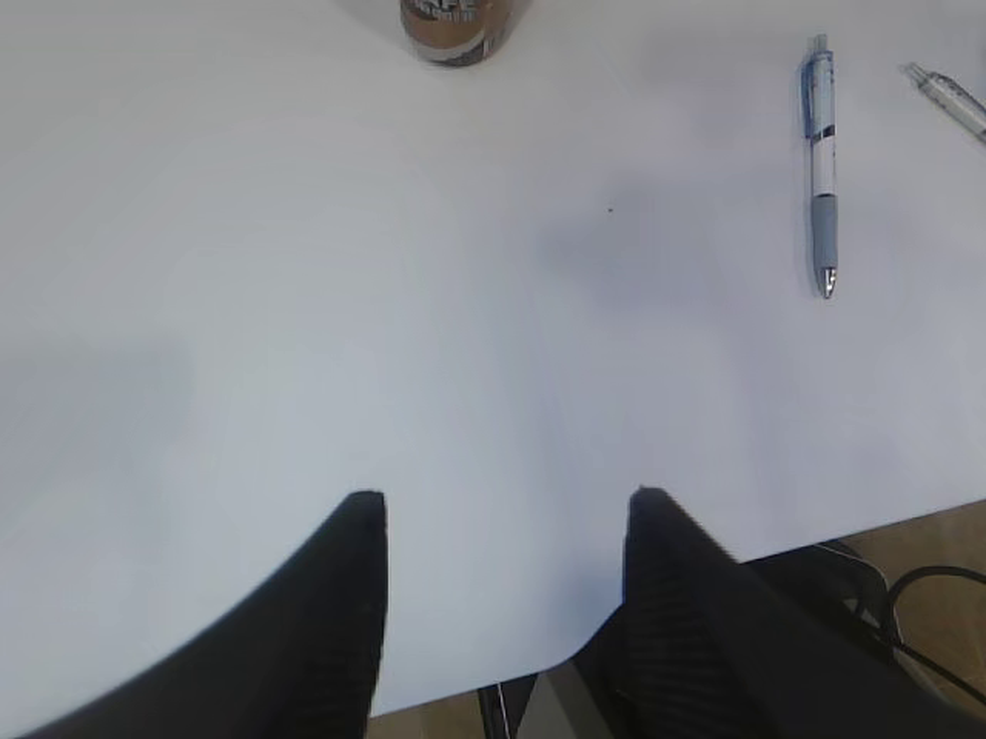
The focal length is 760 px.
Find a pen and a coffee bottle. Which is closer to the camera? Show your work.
Pen: pixel (820, 68), depth ≈ 41.7 cm
Coffee bottle: pixel (453, 31), depth ≈ 37.3 cm
Depths: 37.3 < 41.7
Closer to the camera: coffee bottle
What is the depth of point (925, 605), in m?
1.168
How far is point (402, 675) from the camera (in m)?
0.362
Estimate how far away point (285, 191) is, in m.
0.395
